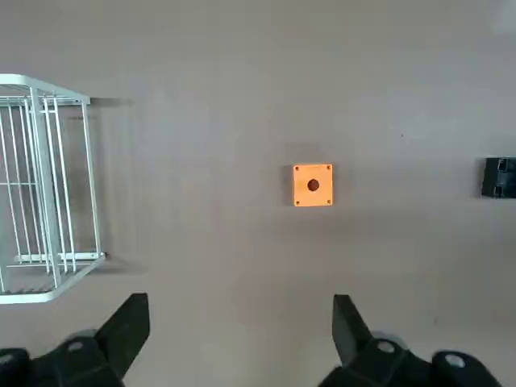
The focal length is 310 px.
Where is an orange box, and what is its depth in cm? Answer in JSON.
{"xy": [312, 179], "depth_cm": 57.7}
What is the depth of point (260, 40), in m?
0.570
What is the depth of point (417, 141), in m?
0.602
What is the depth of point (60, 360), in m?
0.090
